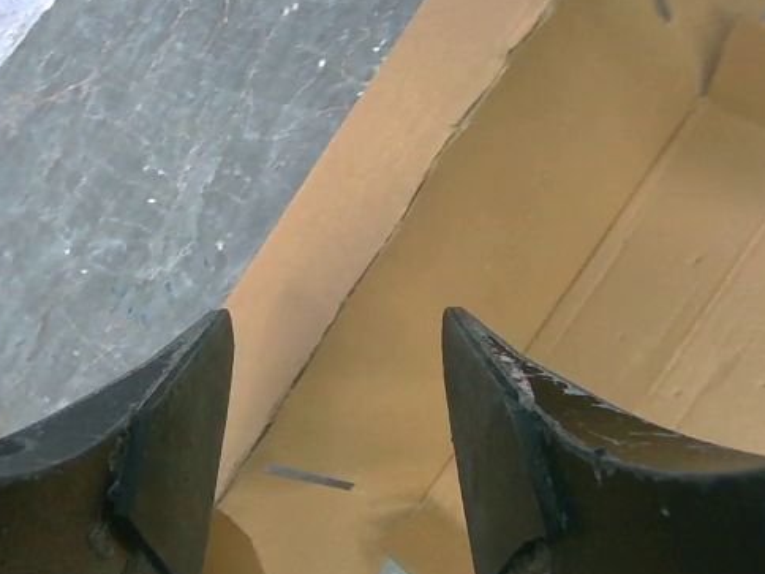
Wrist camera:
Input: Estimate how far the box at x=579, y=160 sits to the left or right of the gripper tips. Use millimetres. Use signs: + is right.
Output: +114
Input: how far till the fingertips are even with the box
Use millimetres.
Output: 128
